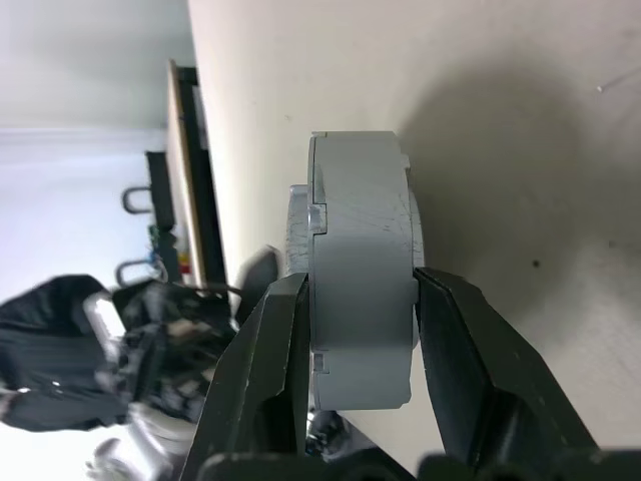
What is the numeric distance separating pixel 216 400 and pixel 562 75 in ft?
0.346

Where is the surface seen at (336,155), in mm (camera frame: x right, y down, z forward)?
(5, -22, 104)

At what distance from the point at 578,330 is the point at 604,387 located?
15 millimetres

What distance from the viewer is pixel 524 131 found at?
107 mm

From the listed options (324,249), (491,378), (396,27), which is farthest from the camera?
(396,27)

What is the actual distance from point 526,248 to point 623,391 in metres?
0.041

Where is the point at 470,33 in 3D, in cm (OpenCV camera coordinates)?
(4.7, -6.3, 11.8)

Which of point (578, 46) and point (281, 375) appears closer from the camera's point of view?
point (281, 375)

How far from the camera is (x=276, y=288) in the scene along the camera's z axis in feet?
0.288

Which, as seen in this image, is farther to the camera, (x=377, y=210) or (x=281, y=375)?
(x=377, y=210)

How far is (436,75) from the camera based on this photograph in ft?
0.440

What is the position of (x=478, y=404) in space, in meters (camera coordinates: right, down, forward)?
(0.026, 0.026, 0.063)

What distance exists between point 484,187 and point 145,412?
0.212 metres

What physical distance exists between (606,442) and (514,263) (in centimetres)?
5.0

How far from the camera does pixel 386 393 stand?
0.102 meters

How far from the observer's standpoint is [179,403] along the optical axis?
0.223 metres

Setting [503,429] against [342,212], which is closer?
[503,429]

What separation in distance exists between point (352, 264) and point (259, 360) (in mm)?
34

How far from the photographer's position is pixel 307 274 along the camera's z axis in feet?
0.312

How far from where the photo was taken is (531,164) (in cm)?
10.6

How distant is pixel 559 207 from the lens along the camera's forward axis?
0.101 meters

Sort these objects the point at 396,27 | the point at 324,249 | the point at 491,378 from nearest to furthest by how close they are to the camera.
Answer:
the point at 491,378
the point at 324,249
the point at 396,27

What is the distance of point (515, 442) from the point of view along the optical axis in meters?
0.061
